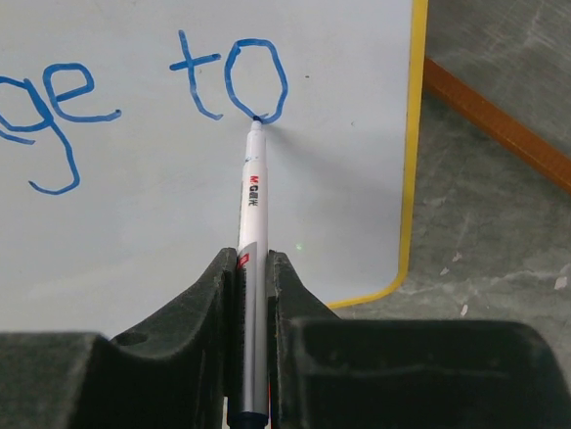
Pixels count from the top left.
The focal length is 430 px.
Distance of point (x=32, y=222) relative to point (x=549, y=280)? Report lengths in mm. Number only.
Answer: 349
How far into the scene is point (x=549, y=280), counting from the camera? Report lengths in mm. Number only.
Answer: 323
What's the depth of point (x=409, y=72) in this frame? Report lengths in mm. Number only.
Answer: 184
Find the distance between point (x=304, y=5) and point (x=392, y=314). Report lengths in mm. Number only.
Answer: 237
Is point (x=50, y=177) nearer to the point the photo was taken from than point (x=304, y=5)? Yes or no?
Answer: no
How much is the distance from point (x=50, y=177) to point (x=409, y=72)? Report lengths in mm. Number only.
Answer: 170
